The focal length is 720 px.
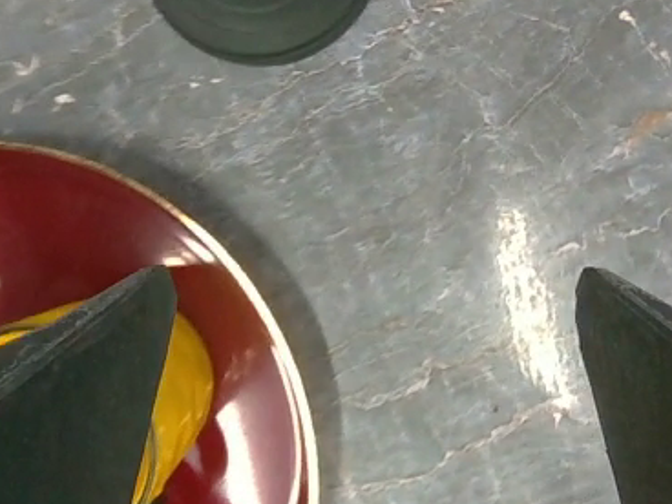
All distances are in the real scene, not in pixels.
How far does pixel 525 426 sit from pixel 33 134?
0.893ft

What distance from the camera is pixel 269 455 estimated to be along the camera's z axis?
0.341m

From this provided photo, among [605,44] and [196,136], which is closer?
[605,44]

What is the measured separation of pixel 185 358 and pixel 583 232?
18.6cm

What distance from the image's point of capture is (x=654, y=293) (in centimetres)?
32.3

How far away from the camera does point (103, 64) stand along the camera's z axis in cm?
34.1

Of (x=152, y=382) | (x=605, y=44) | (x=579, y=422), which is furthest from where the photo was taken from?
(x=579, y=422)

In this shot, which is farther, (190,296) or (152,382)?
(190,296)

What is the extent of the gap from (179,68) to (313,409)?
0.570 feet

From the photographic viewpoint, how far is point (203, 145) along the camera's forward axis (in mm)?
340

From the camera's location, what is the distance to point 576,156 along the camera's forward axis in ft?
1.049

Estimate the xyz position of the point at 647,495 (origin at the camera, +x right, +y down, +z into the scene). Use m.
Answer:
(0.048, 0.038, 0.111)

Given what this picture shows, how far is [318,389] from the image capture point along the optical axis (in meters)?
0.347

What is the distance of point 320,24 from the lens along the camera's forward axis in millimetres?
313

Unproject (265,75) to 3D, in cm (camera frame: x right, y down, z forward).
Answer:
(-3.3, -8.3, 33.2)

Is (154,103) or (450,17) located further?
(154,103)

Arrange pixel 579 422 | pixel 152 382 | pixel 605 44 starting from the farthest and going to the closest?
1. pixel 579 422
2. pixel 605 44
3. pixel 152 382

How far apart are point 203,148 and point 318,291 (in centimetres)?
8.7

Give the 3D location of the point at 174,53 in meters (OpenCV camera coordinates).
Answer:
(-0.077, -0.094, 0.336)

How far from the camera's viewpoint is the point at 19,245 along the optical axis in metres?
0.353

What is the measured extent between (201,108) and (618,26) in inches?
7.76

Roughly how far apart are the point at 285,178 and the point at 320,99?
0.040 meters

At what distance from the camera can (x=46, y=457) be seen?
9.9 cm
